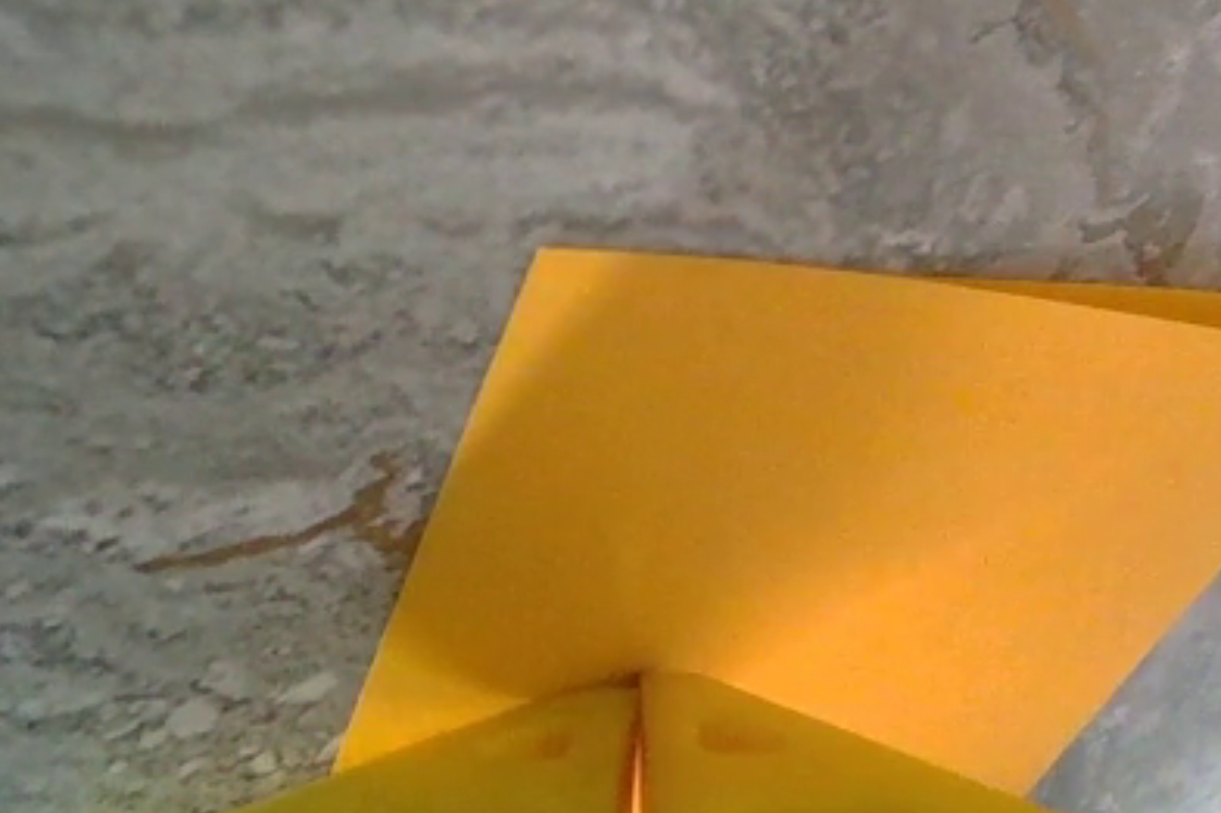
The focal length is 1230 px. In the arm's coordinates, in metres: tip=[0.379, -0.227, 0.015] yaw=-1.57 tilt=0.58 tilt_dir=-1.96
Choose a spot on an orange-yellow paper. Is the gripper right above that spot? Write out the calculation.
Orange-yellow paper: at (895, 506)
Where the gripper would land: (616, 735)
Offset right in the picture ≈ 0.023 m
Offset up in the picture ≈ 0.014 m
Picture right, in the arm's axes = (cos(yaw), sin(yaw)) = (cos(-1.57), sin(-1.57)) = (0.001, -1.000)
Picture up, in the arm's axes = (-sin(yaw), cos(yaw)) = (1.000, 0.001)
Move = offset right × picture right + offset up × picture up = 0.023 × (0.001, -1.000) + 0.014 × (1.000, 0.001) = (0.014, -0.023) m
Goal = tip + move = (0.379, -0.227) + (0.014, -0.023) = (0.393, -0.250) m
Distance to move = √(0.014² + (-0.023)²) = 0.027 m
Lined up (within 0.02 m)? 0.027 ≥ 0.02, so no
